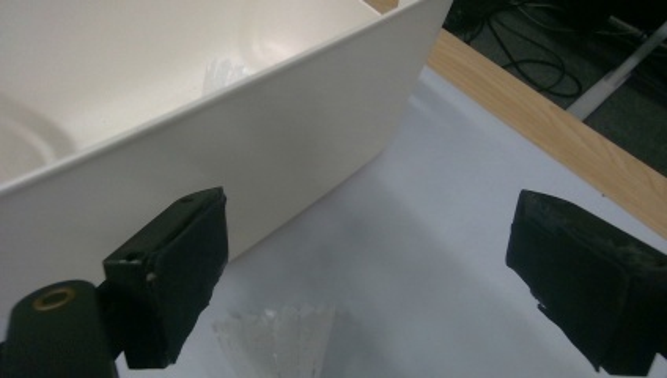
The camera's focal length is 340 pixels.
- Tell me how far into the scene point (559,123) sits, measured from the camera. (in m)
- 0.355 metres or so.
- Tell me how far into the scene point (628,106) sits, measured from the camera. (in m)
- 1.337 metres or so.
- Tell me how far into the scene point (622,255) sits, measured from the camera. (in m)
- 0.063 metres or so.
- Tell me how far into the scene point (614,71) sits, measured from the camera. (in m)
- 1.325 metres or so.
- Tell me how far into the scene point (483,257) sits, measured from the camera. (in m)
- 0.244 metres or so.
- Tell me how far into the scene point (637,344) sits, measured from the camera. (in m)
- 0.061 metres or so.
